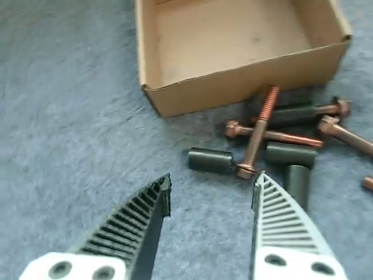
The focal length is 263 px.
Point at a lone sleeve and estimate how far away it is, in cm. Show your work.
Location: (210, 160)
Edge pixels: (188, 158), (235, 164)
Size in pixels = sqrt((235 - 188)^2 + (164 - 158)^2) = 47 px
Actual size: about 3.7 cm
Distance = focal length * actual size / size in pixels = 263 * 3.7 / 47 = 20.7 cm
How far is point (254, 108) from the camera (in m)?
0.226
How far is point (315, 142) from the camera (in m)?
0.199
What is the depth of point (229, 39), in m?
0.256
